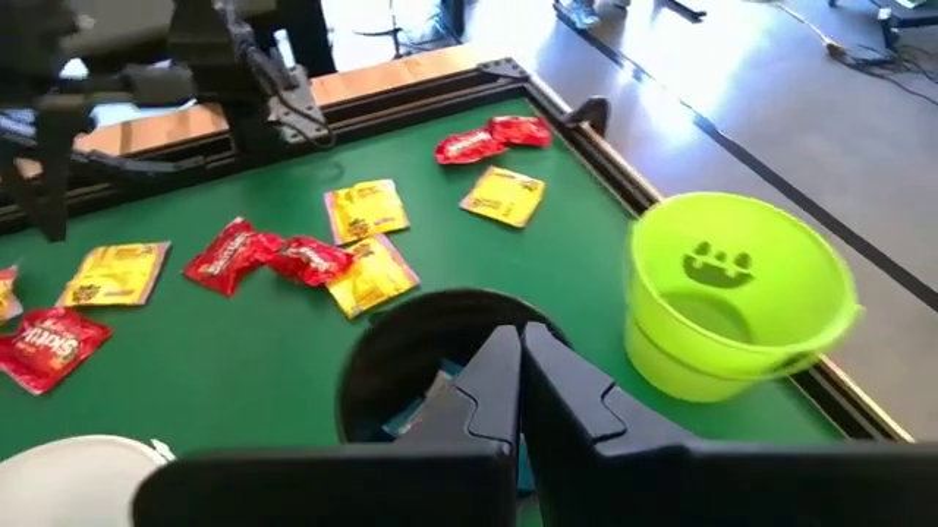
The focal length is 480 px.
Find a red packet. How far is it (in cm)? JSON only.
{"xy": [56, 338], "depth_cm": 41.7}
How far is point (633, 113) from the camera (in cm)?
221.6
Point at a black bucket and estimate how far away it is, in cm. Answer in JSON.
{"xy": [431, 330], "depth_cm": 34.3}
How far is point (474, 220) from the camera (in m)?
0.527
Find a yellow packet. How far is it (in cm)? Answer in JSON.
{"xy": [378, 277], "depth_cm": 46.4}
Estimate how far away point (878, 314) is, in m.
1.460
